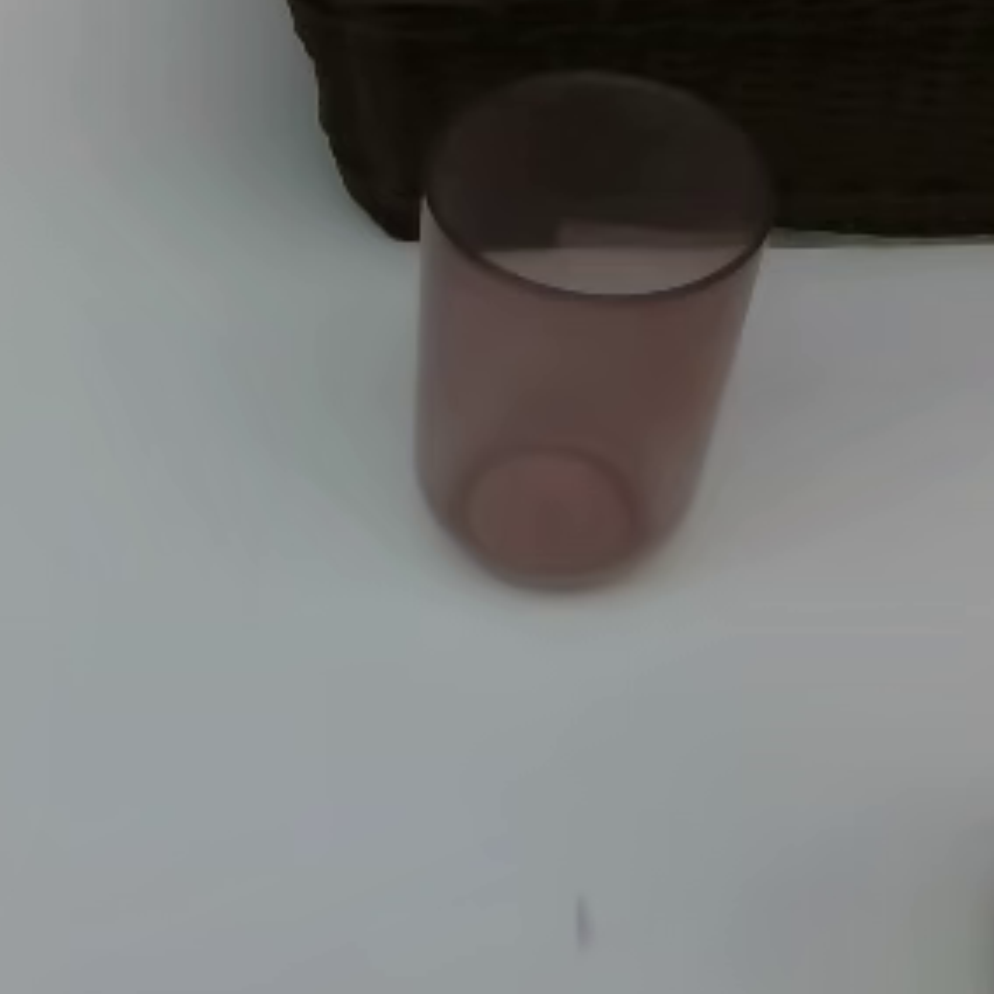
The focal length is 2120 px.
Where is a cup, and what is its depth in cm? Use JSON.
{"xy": [586, 334], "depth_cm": 40.0}
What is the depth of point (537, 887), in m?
0.424
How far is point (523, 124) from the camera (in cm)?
42.7
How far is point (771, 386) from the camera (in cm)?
51.5
